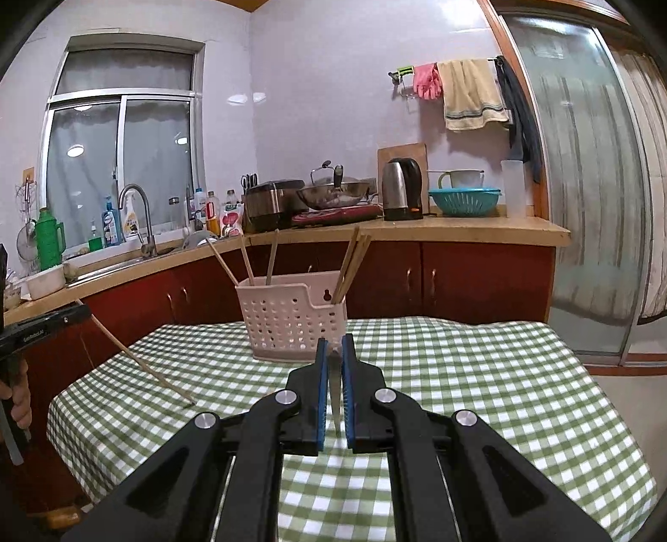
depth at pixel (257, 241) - 104.3 cm
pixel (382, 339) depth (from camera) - 48.6 cm
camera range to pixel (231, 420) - 6.9 cm
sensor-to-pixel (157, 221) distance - 133.3 cm
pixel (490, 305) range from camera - 59.4 cm
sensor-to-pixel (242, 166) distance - 164.1 cm
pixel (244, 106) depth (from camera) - 157.8 cm
